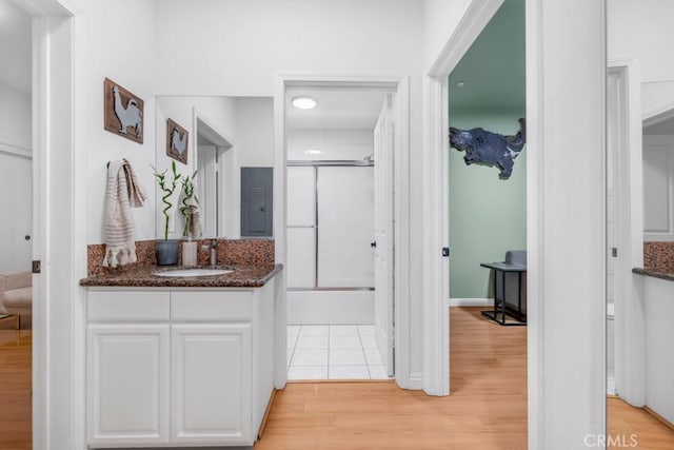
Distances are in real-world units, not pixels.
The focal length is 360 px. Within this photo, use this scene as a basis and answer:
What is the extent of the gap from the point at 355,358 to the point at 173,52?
8.31 ft

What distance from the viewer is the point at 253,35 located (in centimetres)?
231

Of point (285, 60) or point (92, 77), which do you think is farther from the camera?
point (285, 60)

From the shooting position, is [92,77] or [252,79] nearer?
[92,77]

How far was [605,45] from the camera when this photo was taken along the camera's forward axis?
923mm

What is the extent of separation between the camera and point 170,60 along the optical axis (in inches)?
90.4

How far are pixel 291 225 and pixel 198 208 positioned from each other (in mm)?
2410

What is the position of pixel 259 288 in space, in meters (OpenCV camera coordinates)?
(-0.36, 0.30, 1.68)

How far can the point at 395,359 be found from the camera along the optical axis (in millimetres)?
2430

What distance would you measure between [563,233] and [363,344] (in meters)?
2.39

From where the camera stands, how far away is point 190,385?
1.62m

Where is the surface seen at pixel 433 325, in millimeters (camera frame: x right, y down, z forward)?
(604, 628, 2240)

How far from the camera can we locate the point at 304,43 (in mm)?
2324

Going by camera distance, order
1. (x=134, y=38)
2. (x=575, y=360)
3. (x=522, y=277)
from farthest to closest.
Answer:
(x=522, y=277) → (x=134, y=38) → (x=575, y=360)

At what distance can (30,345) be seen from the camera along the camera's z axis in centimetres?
174

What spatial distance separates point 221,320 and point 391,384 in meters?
1.33

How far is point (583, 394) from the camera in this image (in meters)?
1.00

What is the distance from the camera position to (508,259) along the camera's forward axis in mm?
4305

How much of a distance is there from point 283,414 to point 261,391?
1.03 ft

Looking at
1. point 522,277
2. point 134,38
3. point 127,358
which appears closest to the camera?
point 127,358

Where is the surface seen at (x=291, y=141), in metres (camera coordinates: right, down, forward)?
(-0.60, -1.10, 4.71)

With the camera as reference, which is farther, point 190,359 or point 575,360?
point 190,359

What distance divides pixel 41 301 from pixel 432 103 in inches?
90.6
